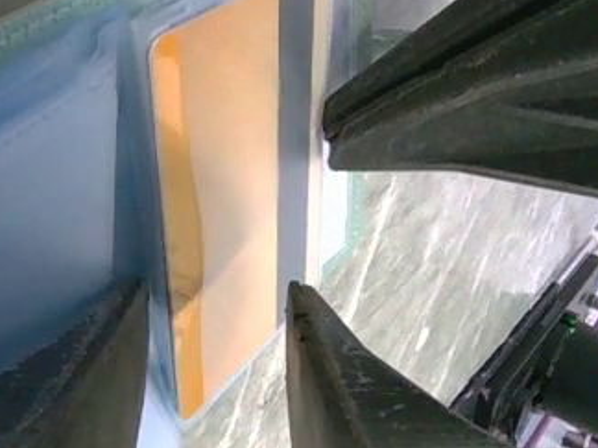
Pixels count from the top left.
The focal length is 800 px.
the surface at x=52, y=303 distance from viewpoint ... 4.7 in
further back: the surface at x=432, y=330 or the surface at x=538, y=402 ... The surface at x=538, y=402
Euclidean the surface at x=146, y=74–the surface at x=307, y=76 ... 2.1 in
